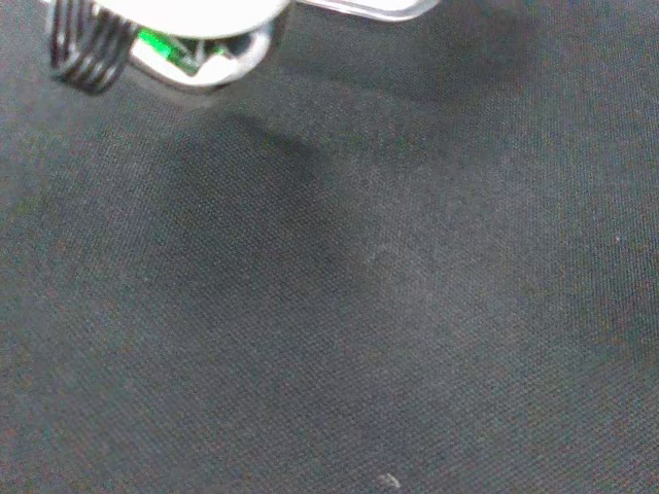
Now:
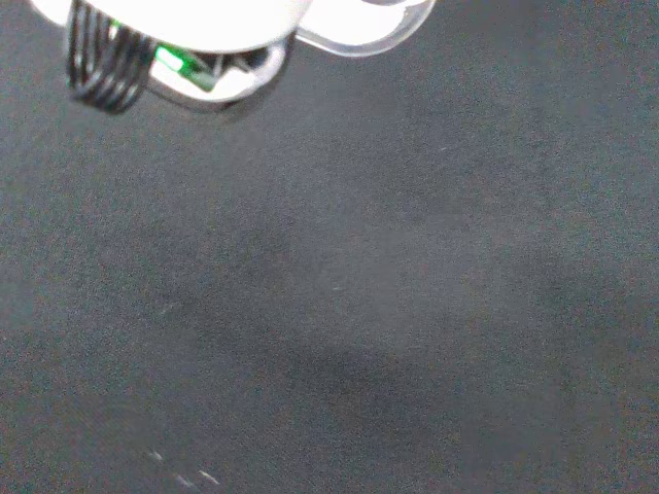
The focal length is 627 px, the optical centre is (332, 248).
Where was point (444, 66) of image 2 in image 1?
out of view
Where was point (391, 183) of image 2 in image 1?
out of view
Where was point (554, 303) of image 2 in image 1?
out of view
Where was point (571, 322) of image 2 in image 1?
out of view
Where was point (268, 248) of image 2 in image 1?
[507, 174]
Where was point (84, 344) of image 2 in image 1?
[258, 295]
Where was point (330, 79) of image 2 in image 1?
out of view
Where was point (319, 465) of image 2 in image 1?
out of view
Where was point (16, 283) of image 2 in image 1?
[154, 199]
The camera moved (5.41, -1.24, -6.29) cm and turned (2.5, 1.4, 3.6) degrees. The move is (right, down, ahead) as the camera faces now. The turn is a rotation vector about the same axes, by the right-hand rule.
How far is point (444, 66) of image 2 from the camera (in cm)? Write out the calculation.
In image 1: out of view, so can't triangulate
Estimated depth ≈ 25.1 cm
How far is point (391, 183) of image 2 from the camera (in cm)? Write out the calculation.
In image 1: out of view, so can't triangulate
Estimated depth ≈ 21.9 cm
